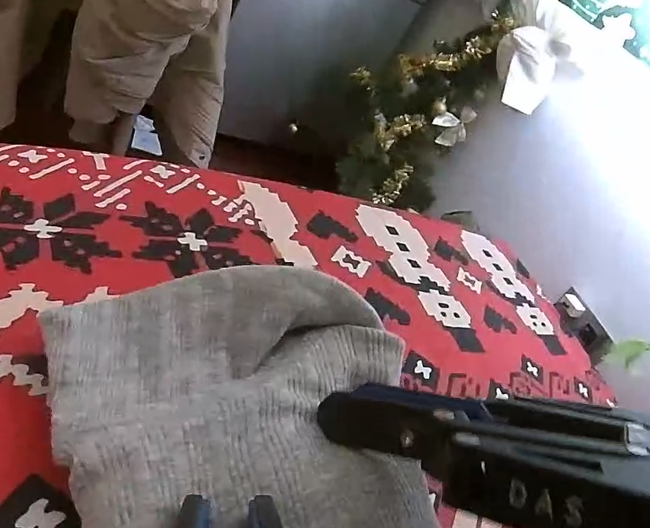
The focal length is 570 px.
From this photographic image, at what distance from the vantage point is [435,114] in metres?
1.402

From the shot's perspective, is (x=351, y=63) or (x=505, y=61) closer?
(x=505, y=61)

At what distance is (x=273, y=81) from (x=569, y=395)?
4.286ft

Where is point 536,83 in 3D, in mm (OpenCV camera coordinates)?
(513, -448, 1256)

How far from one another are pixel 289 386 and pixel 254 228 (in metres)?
0.162

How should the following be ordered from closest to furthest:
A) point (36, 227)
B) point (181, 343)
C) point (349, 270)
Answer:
point (181, 343), point (36, 227), point (349, 270)

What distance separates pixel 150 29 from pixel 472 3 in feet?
3.268

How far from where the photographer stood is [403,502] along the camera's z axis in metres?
0.176

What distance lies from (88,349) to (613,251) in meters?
1.206

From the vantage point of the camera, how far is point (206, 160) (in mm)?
1053

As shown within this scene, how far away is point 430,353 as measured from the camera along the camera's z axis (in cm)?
34.2

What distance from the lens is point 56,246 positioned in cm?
24.7

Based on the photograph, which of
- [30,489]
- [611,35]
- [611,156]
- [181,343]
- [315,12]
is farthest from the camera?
[315,12]

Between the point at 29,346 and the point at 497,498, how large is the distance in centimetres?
17.5

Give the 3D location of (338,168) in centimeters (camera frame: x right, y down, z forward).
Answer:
(3.8, -23.8, 139.2)

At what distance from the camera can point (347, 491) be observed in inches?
6.76

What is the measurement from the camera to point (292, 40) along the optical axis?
1.456 m

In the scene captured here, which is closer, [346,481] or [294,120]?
[346,481]

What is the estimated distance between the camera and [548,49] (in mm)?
1220

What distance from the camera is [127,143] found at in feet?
3.367

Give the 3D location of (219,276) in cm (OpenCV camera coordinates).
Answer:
(-4.1, 0.5, 21.9)

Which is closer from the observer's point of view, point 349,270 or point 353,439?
point 353,439
